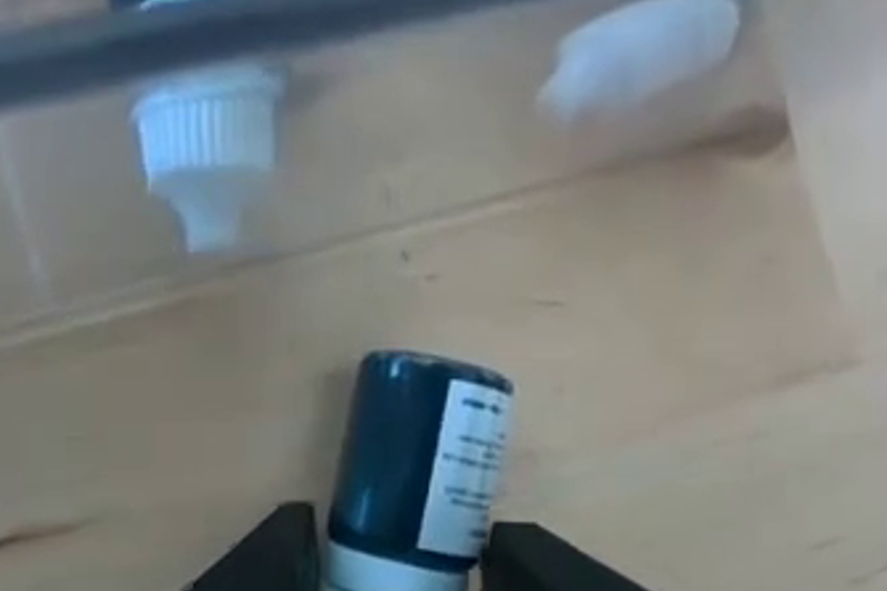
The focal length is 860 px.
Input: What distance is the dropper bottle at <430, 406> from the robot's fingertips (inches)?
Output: 0.9
